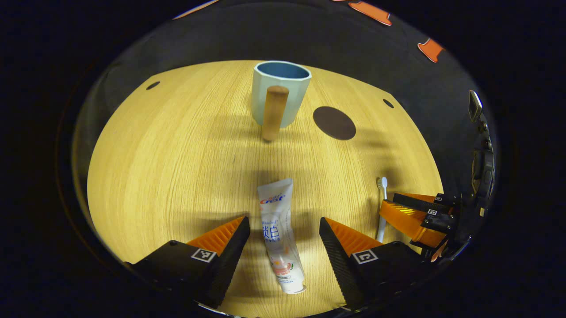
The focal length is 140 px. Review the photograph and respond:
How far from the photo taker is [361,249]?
75mm

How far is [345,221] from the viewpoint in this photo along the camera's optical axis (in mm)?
173

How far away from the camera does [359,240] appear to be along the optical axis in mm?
88

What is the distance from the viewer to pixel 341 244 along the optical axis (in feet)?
0.291

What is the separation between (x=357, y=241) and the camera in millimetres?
86

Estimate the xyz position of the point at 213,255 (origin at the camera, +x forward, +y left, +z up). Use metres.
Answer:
(0.068, 0.047, -0.073)

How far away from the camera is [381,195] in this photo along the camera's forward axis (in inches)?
7.81

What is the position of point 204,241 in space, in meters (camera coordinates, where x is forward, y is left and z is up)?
(0.088, 0.065, -0.077)

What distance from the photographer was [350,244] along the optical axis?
3.34 inches

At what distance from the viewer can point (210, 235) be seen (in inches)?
3.91

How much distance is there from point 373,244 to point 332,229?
0.150ft
